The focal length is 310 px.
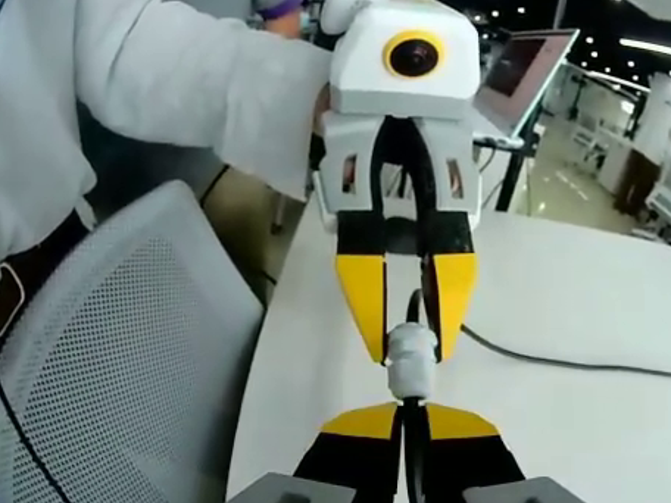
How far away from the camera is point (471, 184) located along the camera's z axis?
147mm

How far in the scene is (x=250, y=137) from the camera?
231mm

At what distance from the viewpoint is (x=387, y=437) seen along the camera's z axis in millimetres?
80

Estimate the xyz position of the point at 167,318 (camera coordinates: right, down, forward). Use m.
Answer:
(-0.146, 0.055, 0.236)

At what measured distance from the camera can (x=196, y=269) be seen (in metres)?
0.273

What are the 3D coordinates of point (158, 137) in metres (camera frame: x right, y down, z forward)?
(-0.166, -0.101, 0.239)

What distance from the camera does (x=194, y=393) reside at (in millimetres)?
238

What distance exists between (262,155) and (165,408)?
0.718ft

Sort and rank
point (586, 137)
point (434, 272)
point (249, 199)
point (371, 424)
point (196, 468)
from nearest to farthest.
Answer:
point (371, 424)
point (434, 272)
point (196, 468)
point (249, 199)
point (586, 137)

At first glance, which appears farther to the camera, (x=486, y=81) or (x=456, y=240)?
(x=486, y=81)

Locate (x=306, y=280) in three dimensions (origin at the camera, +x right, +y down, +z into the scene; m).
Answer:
(-0.035, 0.035, 0.379)

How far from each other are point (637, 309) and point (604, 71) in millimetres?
5452

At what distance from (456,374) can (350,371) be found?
0.104 metres

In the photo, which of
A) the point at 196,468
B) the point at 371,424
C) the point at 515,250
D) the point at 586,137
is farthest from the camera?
the point at 586,137

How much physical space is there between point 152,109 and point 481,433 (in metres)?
0.301

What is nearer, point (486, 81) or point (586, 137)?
point (486, 81)

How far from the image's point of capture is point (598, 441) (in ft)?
0.604

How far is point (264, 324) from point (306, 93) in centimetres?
22.9

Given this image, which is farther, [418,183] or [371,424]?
[418,183]

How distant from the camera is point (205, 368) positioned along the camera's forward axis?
0.258 metres

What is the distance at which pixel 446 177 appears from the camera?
0.149 m

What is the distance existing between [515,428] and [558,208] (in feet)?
9.131

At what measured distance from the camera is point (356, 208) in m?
0.146
